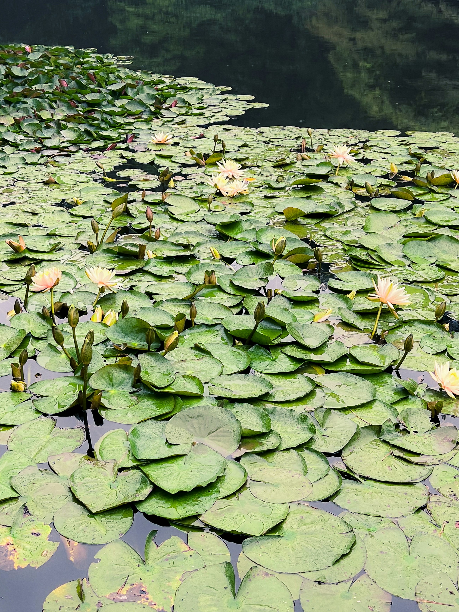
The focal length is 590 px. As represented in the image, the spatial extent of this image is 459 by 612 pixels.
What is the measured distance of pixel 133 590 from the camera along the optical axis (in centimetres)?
106

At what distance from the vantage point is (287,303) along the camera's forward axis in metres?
1.91

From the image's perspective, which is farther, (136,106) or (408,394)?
(136,106)

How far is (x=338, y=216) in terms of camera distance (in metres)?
2.71

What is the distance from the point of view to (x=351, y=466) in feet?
4.41

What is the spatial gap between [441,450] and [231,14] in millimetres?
8521

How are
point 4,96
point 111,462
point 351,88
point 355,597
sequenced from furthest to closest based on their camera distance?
point 351,88, point 4,96, point 111,462, point 355,597

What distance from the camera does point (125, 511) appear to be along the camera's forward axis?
1217 millimetres

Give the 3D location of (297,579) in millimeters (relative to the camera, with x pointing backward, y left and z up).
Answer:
(-1099, -125, -508)

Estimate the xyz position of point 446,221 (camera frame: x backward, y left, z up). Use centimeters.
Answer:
(-261, -93, 36)

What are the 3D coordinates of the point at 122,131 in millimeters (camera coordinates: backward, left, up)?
(-3836, 704, 1139)

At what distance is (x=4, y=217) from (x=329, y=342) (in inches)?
63.9

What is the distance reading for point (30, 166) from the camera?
327cm

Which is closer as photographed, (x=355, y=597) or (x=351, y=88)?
(x=355, y=597)

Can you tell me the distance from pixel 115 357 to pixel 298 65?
481 cm

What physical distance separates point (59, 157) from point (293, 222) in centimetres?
156

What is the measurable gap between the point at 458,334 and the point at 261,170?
1715 millimetres

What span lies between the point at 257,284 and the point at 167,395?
621 mm

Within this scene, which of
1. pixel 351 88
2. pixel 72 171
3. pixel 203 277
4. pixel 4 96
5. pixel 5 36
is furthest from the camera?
pixel 5 36

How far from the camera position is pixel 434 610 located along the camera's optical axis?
1060 millimetres

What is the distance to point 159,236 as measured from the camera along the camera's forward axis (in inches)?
93.6

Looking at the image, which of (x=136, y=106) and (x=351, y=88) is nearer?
(x=136, y=106)

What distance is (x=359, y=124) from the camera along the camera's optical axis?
412cm
